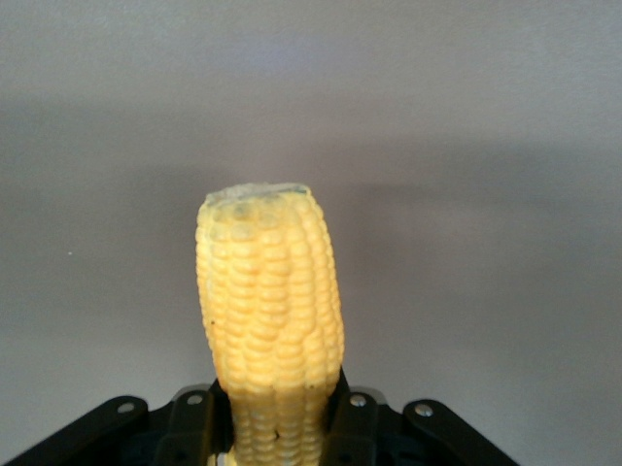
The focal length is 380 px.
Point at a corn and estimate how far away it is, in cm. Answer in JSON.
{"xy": [266, 277], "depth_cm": 10.4}
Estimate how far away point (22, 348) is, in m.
0.241
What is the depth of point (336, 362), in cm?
12.2
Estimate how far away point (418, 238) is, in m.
0.206
